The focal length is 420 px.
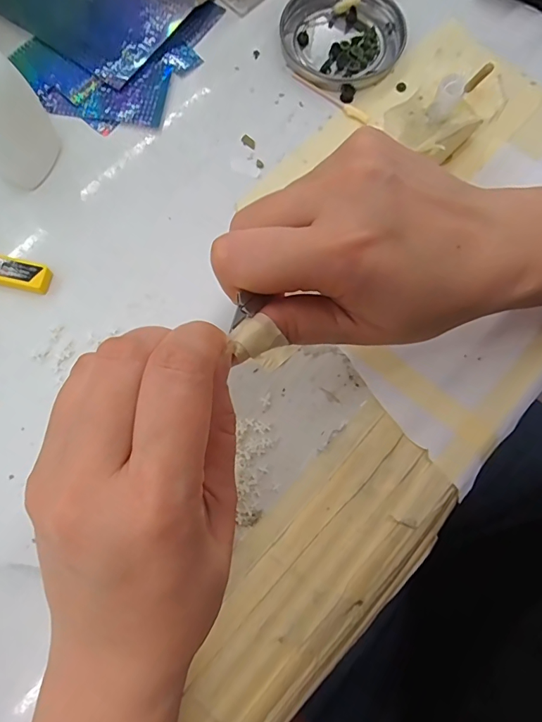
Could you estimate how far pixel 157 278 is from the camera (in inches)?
9.73

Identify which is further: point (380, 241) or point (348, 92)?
point (348, 92)

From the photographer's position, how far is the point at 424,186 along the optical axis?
16.3 cm

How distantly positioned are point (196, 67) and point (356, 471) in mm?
275

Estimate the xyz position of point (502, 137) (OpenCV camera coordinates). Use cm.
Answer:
(14.1, -13.6, 29.4)

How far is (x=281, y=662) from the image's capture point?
0.19m

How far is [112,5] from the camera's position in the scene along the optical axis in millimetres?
300

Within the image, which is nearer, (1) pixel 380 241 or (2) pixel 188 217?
(1) pixel 380 241

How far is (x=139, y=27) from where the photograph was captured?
29.0 cm

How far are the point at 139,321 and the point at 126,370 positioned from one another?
128 mm

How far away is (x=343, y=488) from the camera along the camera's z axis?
0.22m

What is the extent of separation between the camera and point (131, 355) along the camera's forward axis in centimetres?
11.8

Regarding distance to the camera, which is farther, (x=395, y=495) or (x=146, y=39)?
(x=146, y=39)

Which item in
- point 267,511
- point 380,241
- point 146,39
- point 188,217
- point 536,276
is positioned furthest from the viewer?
point 146,39

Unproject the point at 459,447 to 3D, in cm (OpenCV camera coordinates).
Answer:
(9.9, 4.7, 23.4)

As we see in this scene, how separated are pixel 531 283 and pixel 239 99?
0.697 feet

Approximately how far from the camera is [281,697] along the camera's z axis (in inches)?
7.46

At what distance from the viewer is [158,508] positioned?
0.10 meters

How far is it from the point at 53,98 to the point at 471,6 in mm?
293

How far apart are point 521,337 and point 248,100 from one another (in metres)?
0.22

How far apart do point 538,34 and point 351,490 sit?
0.34m

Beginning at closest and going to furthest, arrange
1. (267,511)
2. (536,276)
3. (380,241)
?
1. (380,241)
2. (536,276)
3. (267,511)

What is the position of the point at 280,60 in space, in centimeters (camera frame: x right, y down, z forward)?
(0.4, -19.4, 29.8)
